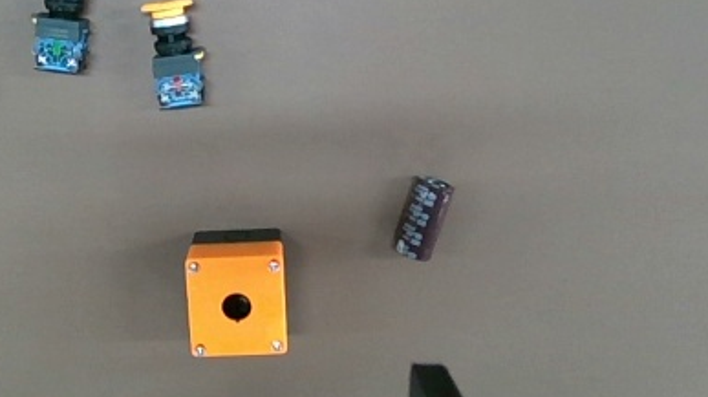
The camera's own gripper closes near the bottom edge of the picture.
What is the projected distance from the fingertips to the orange box seen at 236,289 along the approach direction?
Options: 14 in | 8 in | 5 in

14 in

